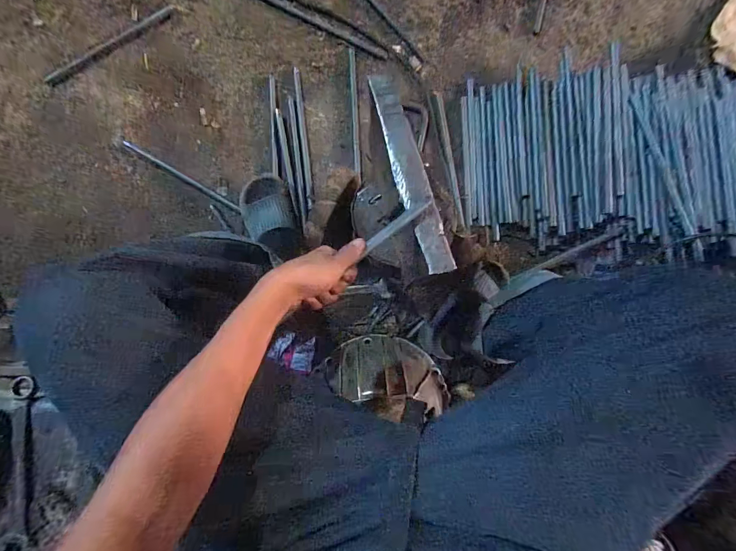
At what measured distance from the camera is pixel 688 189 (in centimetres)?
77.0

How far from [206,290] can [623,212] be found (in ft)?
2.833

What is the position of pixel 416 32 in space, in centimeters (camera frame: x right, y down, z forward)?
(11.8, -59.2, 87.3)

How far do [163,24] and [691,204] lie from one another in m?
1.249

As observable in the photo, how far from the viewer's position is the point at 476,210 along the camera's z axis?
847 millimetres

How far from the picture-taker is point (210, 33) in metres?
0.836

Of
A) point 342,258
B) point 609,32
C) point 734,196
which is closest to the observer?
point 342,258

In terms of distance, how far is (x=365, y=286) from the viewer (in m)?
0.837

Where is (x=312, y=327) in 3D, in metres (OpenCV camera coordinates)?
(-0.129, 0.120, 0.831)

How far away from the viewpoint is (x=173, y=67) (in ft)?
2.741

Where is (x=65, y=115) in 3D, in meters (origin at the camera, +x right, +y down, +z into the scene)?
(-0.686, -0.362, 0.811)

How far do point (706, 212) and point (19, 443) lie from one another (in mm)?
1242

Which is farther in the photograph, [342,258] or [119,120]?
[119,120]

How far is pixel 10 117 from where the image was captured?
31.24 inches

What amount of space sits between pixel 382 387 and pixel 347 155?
52.7cm

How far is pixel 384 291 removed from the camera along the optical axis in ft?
2.760

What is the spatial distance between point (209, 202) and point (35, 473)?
0.562 m

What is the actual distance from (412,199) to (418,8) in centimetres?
67.0

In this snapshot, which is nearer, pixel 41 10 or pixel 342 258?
pixel 342 258

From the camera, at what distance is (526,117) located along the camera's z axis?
33.39 inches

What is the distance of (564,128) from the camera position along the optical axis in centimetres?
82.4

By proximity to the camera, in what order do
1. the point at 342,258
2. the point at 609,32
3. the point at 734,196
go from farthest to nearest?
the point at 609,32, the point at 734,196, the point at 342,258
